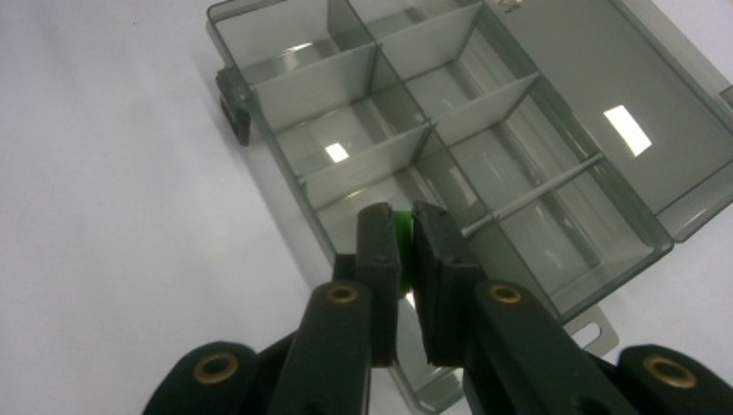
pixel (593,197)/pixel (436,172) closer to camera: pixel (436,172)
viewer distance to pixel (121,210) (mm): 178
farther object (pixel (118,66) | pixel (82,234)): pixel (118,66)
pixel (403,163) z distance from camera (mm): 190
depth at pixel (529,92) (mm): 192
